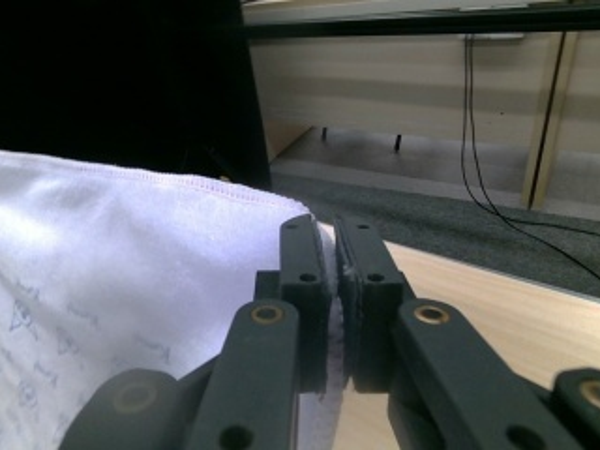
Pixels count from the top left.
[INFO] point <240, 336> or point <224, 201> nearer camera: Point <240, 336>.
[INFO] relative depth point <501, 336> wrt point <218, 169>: -127.9cm.
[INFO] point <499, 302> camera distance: 37.7cm.
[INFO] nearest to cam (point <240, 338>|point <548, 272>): Point <240, 338>.
